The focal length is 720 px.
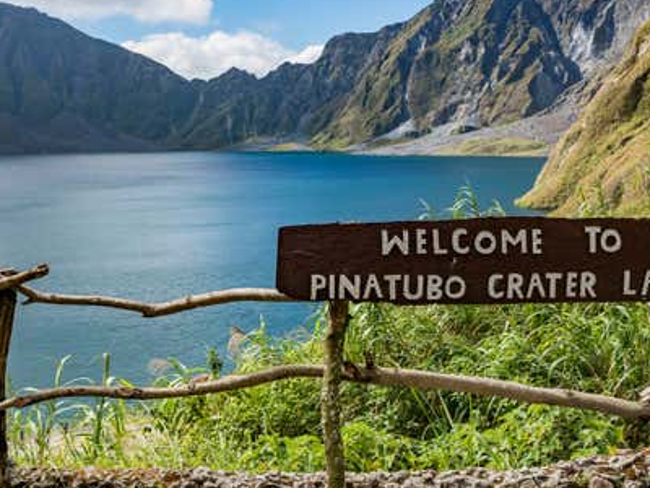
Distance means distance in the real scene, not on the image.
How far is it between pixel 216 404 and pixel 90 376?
59.2 ft

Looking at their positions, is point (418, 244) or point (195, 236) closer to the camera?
point (418, 244)

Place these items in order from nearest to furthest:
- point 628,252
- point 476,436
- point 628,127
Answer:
point 628,252 → point 476,436 → point 628,127

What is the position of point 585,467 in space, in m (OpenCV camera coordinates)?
(1.52, 1.30, 4.18)

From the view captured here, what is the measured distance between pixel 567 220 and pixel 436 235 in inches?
26.5

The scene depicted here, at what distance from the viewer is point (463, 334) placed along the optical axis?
23.7 feet

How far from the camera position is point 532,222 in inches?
140

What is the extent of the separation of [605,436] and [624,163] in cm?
4276

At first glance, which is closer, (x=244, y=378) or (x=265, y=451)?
(x=244, y=378)

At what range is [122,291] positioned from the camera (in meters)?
36.9

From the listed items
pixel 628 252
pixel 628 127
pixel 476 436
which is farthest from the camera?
pixel 628 127

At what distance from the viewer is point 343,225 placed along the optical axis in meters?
3.56

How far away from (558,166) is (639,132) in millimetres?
10692

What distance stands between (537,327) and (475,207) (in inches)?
86.6

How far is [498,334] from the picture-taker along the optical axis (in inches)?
278

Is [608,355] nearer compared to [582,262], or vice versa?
[582,262]

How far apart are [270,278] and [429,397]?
3182 cm

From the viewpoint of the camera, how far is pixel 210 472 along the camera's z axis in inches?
174

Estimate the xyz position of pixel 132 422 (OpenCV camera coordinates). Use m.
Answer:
(-1.86, 1.73, 7.38)

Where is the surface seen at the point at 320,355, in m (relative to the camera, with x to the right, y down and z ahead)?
(-0.02, 1.13, 7.50)

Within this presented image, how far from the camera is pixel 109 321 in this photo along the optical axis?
3124 cm

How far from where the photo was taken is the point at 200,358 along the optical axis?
83.1 ft

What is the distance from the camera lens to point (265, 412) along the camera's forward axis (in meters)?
6.31
